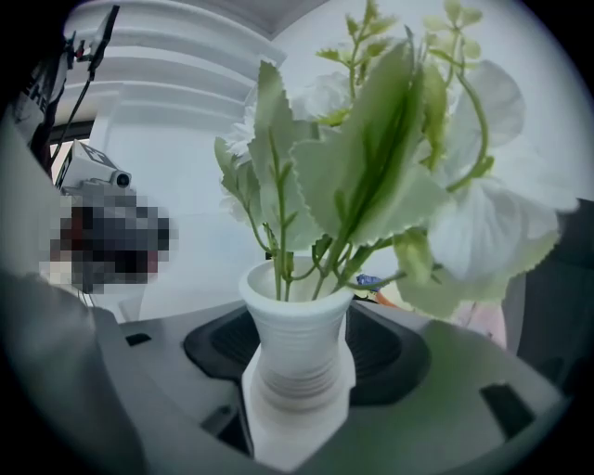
The distance between the lens and point (225, 121) is 57.8 centimetres.
Point (192, 128) is at a depth of 47.2 centimetres.
The range from the camera to point (176, 212) is 46.7 centimetres.
In camera coordinates, point (216, 237) has a depth of 36.0 centimetres.
The distance between the lens and point (191, 225) is 33.8 centimetres.
Point (192, 234) lies at roughly 33.6 centimetres from the camera.
A straight line from point (192, 128) to point (192, 234) would be 56.3 centimetres long.
